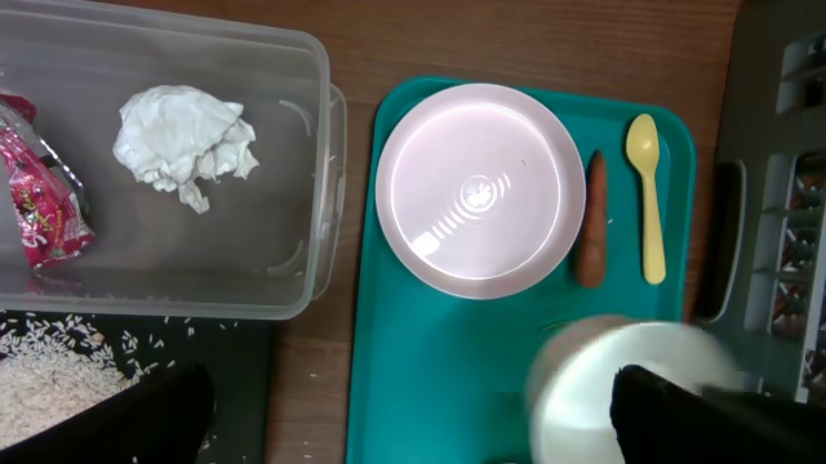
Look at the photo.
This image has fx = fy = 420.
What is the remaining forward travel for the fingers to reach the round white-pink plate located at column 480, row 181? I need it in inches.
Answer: 11.5 inches
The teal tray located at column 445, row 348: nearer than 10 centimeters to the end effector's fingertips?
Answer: no
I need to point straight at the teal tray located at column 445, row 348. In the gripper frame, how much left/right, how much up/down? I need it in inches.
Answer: right: 1.1 inches, then down: 7.5 inches
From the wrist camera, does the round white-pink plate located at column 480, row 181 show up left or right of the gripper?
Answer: right
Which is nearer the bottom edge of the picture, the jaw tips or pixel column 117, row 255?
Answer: the jaw tips
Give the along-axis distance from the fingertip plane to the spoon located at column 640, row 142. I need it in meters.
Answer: 0.315 meters
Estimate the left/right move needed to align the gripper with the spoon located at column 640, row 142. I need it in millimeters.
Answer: right: 210 millimeters
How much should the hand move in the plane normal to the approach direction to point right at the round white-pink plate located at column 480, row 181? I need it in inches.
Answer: right: 2.4 inches, then down: 2.1 inches
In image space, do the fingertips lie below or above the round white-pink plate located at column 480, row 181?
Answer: below
